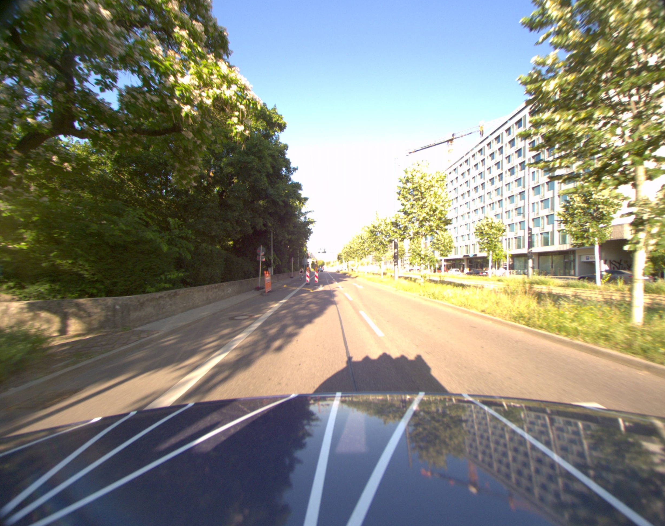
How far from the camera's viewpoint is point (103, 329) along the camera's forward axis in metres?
5.78

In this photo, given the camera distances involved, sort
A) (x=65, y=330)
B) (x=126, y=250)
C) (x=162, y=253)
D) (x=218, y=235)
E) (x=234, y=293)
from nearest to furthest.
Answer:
(x=65, y=330), (x=126, y=250), (x=162, y=253), (x=234, y=293), (x=218, y=235)

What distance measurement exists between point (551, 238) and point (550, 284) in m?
32.1

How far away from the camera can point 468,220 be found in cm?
6331

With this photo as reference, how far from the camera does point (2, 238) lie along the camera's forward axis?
24.0ft

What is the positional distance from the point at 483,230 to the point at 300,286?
19.2 metres

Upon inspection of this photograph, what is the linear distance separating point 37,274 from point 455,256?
250 ft

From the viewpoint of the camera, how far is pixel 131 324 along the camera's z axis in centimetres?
615

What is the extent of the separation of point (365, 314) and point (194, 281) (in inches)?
353

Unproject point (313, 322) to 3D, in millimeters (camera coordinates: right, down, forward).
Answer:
(-558, 1813, 7488)

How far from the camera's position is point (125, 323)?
5.99 meters

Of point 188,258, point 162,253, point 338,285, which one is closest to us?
point 162,253

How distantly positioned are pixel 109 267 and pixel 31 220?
1.80 m

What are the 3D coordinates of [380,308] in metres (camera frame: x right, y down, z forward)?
(1.88, 1.76, 9.49)

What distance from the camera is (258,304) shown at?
11562 millimetres

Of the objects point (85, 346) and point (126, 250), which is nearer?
point (85, 346)

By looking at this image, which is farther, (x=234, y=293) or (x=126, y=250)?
(x=234, y=293)

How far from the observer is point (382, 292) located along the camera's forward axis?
14.6 meters

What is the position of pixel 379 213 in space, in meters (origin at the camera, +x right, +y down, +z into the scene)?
(4.75, -5.02, 24.94)

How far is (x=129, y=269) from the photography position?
7466mm

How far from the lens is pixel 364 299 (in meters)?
11.9

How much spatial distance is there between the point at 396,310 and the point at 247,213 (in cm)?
1077

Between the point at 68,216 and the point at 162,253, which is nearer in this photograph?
the point at 68,216
